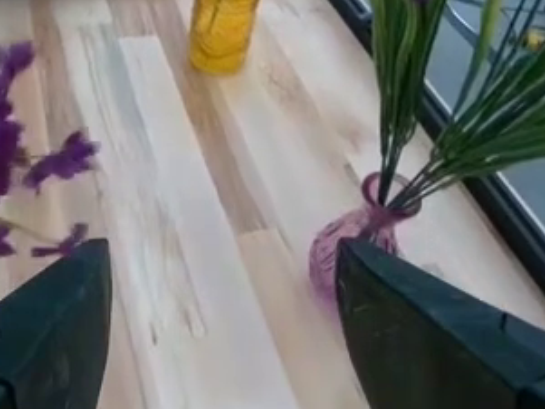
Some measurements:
Is the spot at pixel (91,100) located more distant from the camera compared to the spot at pixel (377,57)? Answer yes or no. yes
Given the spot at pixel (540,47) and the spot at pixel (339,102), return the one farther from the camera. the spot at pixel (339,102)
When you look at this picture and think about how far things are from the camera, which would you say is nearer, the spot at pixel (301,53) or the spot at pixel (212,304)? the spot at pixel (212,304)
10 in — is the spot at pixel (151,205) closer than that to the camera? Answer yes or no. no
What is the Euclidean distance between the spot at pixel (301,53) and the spot at pixel (91,100)? 9.6 in
